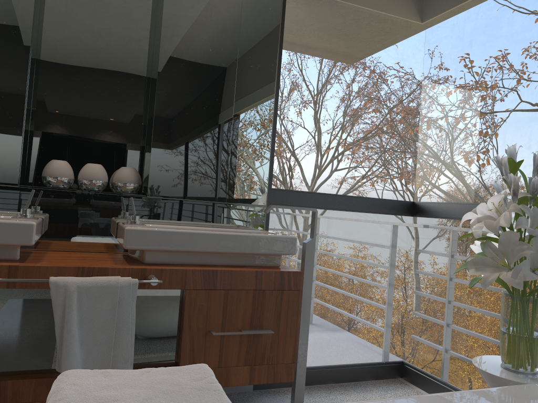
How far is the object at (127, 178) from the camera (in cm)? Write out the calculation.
Endpoints: (110, 180), (141, 180)
Real span ~ 15.4 cm
Span in the image = 141 - 110 = 31 px
Focal length ~ 470 px
Distance from the camera = focal length * real span / span in the image = 470 * 15.4 / 31 = 233.5 cm
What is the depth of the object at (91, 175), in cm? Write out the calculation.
Endpoints: (77, 178), (108, 178)
Real span ~ 14.6 cm
Span in the image = 108 - 77 = 31 px
Distance from the camera = focal length * real span / span in the image = 470 * 14.6 / 31 = 221.4 cm
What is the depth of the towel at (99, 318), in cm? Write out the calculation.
Endpoints: (93, 277), (93, 369)
Real span ~ 32.3 cm
Span in the image = 369 - 277 = 92 px
Distance from the camera = focal length * real span / span in the image = 470 * 32.3 / 92 = 165.0 cm
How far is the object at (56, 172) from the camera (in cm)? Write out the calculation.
Endpoints: (41, 174), (74, 174)
Real span ~ 15.1 cm
Span in the image = 74 - 41 = 33 px
Distance from the camera = focal length * real span / span in the image = 470 * 15.1 / 33 = 215.1 cm
